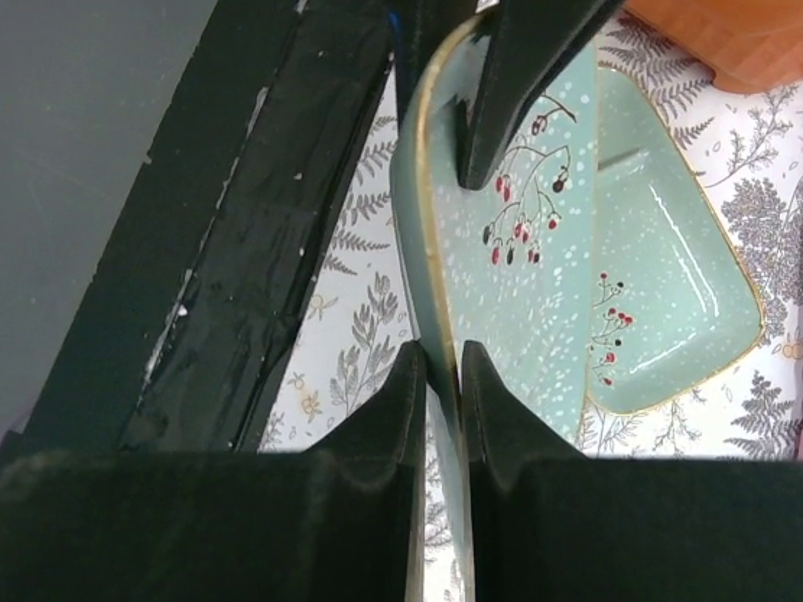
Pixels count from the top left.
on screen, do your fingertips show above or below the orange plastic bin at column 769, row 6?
below
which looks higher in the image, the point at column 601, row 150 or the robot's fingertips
the point at column 601, row 150
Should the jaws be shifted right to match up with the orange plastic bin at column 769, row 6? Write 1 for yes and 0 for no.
1
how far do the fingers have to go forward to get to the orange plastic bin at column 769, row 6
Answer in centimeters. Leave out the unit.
24.5
